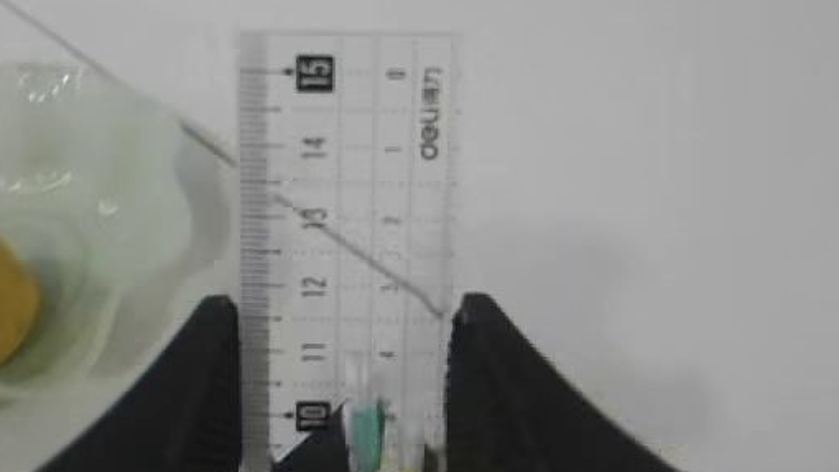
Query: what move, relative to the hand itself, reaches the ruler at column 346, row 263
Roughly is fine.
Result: 1 mm to the right, 11 mm up, 2 mm back
